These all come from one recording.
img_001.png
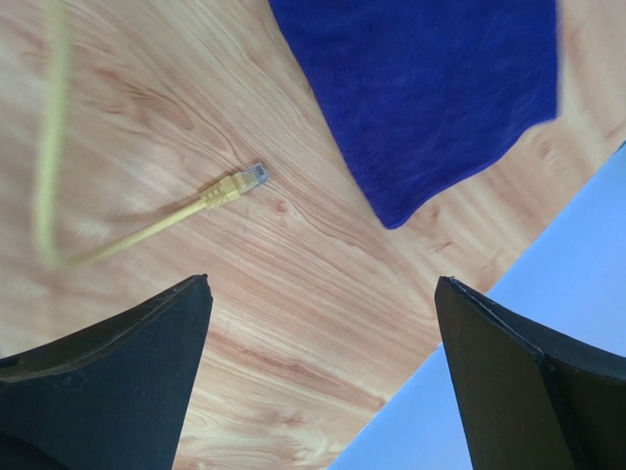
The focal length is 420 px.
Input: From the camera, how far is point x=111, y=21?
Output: 20.8cm
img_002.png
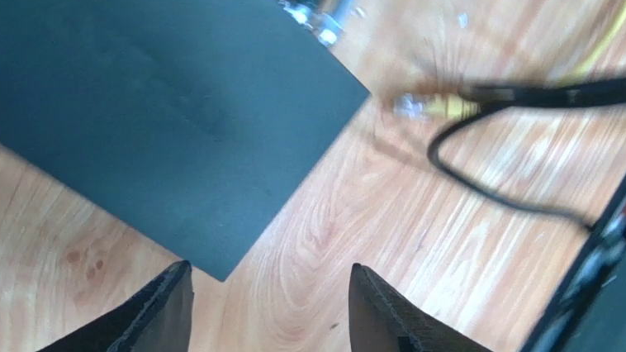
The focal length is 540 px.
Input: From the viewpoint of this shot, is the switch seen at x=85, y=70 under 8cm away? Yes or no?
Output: no
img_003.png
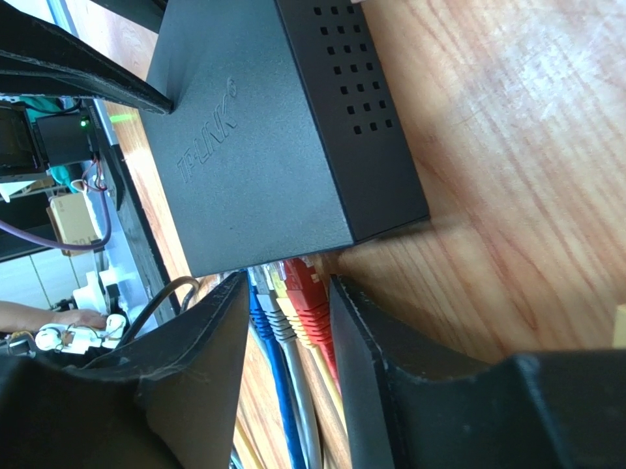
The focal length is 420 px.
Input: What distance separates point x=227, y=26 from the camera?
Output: 11.9cm
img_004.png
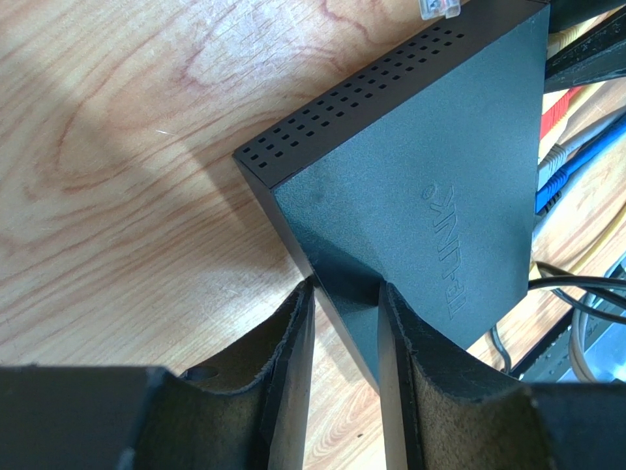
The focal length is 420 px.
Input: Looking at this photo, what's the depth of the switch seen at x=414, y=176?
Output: 12.9cm
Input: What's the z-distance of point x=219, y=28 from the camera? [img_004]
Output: 10.1cm
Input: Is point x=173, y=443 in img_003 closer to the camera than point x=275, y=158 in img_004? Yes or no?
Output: yes
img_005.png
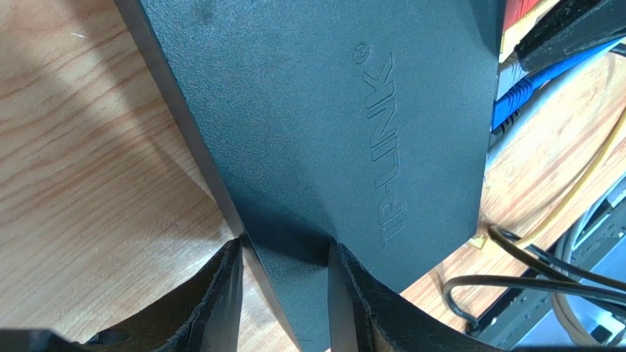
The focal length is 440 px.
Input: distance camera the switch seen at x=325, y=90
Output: 11.2cm
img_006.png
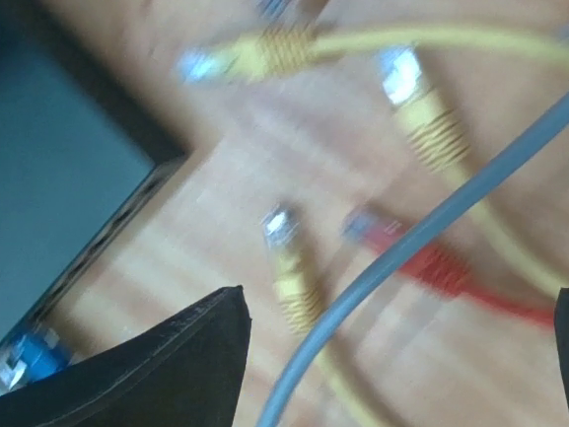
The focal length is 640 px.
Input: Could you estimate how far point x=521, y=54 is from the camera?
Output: 17.9cm
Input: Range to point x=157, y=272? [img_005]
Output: 14.1cm
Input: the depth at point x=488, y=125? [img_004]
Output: 13.4cm
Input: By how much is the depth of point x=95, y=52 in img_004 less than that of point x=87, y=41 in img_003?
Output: 34.8cm
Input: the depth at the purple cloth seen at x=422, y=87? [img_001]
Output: 28.4cm
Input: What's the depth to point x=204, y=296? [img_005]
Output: 9.2cm
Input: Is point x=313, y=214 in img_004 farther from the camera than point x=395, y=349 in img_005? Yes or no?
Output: yes
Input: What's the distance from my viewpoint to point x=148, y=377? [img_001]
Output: 9.8cm
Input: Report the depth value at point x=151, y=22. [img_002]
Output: 18.0cm
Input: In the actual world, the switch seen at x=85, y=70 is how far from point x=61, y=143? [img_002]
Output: 2.6cm
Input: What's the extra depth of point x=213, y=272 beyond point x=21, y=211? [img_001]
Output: 6.6cm
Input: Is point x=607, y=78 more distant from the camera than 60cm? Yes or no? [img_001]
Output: no
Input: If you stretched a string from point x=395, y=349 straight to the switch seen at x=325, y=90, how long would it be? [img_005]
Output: 6.8cm
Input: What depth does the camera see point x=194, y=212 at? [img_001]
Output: 27.2cm
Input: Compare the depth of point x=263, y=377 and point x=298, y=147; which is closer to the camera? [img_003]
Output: point x=298, y=147
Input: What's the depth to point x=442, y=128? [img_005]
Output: 14.9cm
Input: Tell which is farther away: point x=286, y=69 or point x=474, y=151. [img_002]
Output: point x=474, y=151
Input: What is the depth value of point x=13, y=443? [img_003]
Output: 3.1cm
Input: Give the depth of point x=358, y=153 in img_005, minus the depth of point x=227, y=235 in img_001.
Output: -15.8cm
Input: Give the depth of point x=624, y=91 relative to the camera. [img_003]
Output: 6.7cm
